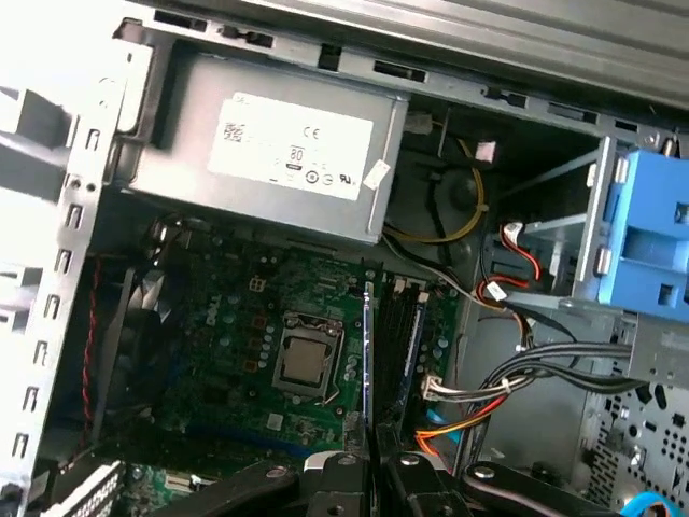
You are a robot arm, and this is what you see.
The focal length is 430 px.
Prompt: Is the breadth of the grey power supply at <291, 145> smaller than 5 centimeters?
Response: No.

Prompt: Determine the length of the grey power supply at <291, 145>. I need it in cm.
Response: I'd say 11.9 centimeters.

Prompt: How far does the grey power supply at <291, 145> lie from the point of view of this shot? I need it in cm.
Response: Around 22.1 centimeters.

